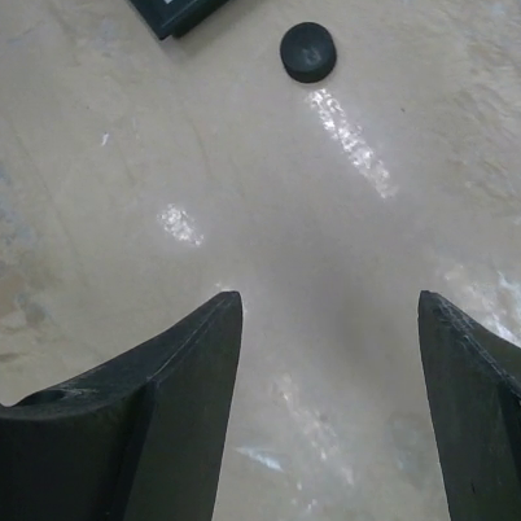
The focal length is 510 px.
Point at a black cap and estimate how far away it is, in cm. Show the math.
Location: (306, 49)
Opposite edges: (299, 25), (317, 80)
Apparent size = sqrt((317 - 299)**2 + (80 - 25)**2) = 58 px
Real size ~ 3.1 cm
Depth = focal length * real size / apparent size = 510 * 3.1 / 58 = 27.3 cm
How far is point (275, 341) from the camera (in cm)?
25.9
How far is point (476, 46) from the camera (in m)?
0.268
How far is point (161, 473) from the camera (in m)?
0.080
